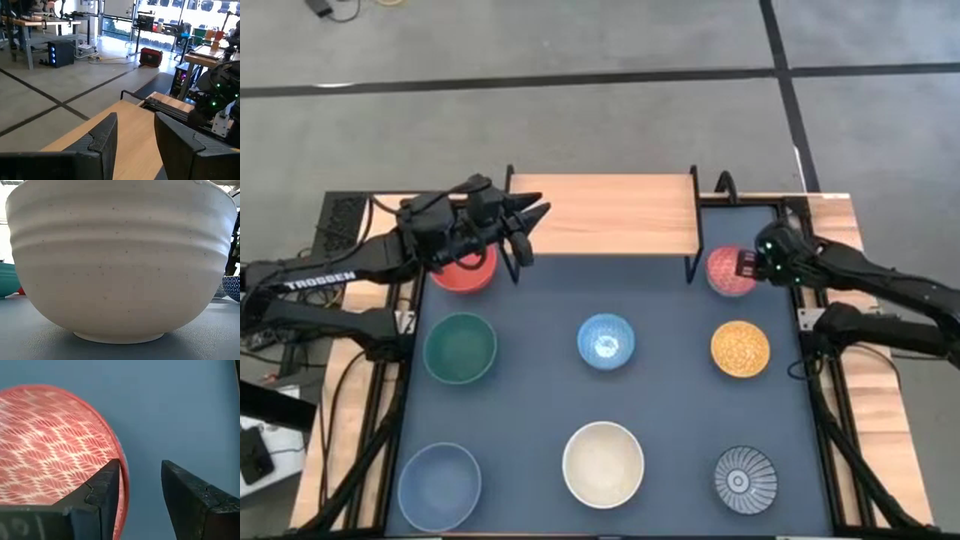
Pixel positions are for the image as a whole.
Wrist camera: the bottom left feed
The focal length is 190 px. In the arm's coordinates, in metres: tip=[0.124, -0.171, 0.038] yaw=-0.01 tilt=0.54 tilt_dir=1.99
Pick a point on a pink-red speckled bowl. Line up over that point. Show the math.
Pink-red speckled bowl: at (26, 451)
Spot straight below the gripper: (150, 464)
Error right in the picture ≈ -0.096 m
Error up in the picture ≈ 0.009 m
Picture right, in the arm's axes = (cos(yaw), sin(yaw)) = (cos(-0.01), sin(-0.01)) = (1.000, -0.010)
Picture up, in the arm's axes = (-sin(yaw), cos(yaw)) = (0.010, 1.000)
Move = error right × picture right + error up × picture up = -0.096 × (1.000, -0.010) + 0.009 × (0.010, 1.000) = (-0.096, 0.010) m
Target = tip + move = (0.124, -0.171) + (-0.096, 0.010) = (0.028, -0.161) m
Distance to move = √((-0.096)² + 0.010²) = 0.097 m
Lined up already (within 0.02 m)? 0.097 ≥ 0.02, so no
